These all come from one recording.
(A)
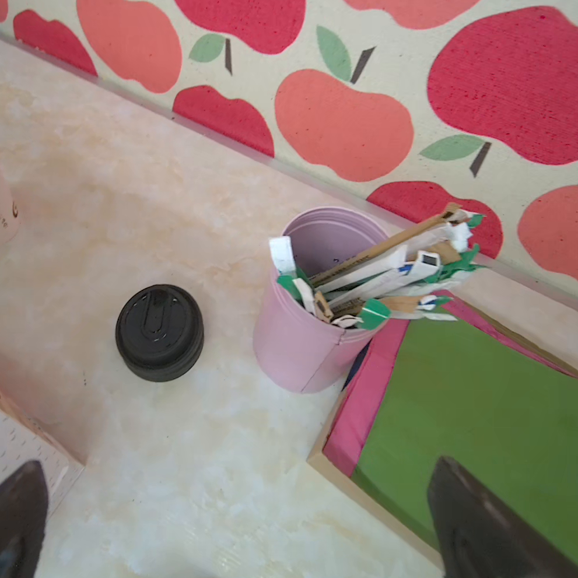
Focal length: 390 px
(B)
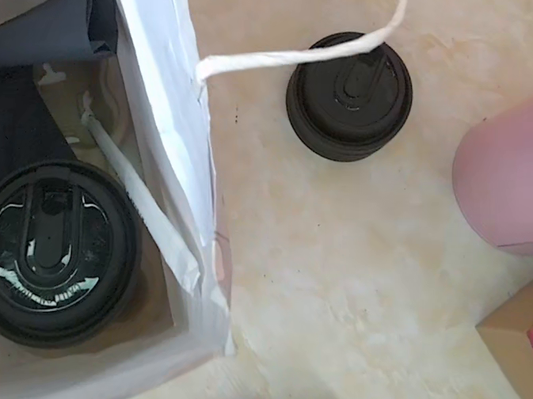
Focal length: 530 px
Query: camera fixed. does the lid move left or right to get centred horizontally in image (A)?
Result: right
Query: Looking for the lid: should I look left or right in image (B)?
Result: right
